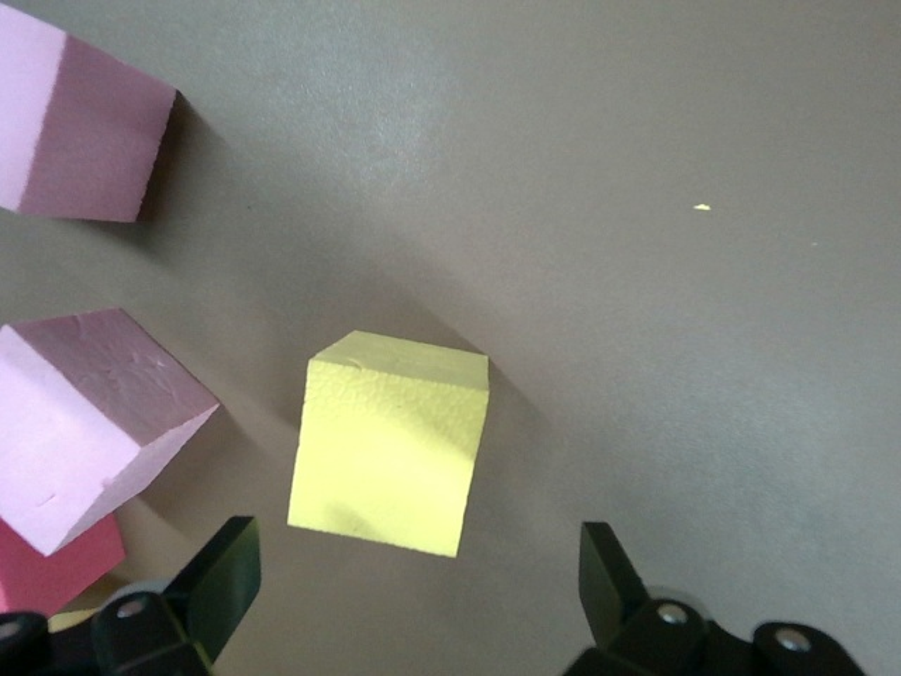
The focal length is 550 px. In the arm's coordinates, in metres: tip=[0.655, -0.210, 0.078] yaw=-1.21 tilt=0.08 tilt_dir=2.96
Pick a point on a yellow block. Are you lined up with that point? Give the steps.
Yellow block: pixel (390, 444)
Where the gripper would land: (426, 519)
Offset right in the picture ≈ -0.011 m
Offset up in the picture ≈ 0.027 m
Picture right, in the arm's axes = (cos(yaw), sin(yaw)) = (cos(-1.21), sin(-1.21)) = (0.353, -0.936)
Picture up, in the arm's axes = (-sin(yaw), cos(yaw)) = (0.936, 0.353)
Move = offset right × picture right + offset up × picture up = -0.011 × (0.353, -0.936) + 0.027 × (0.936, 0.353) = (0.021, 0.020) m
Target = tip + move = (0.655, -0.210) + (0.021, 0.020) = (0.676, -0.190) m
Length of the move = √(0.021² + 0.020²) = 0.029 m
Lined up (within 0.02 m)? 0.029 ≥ 0.02, so no
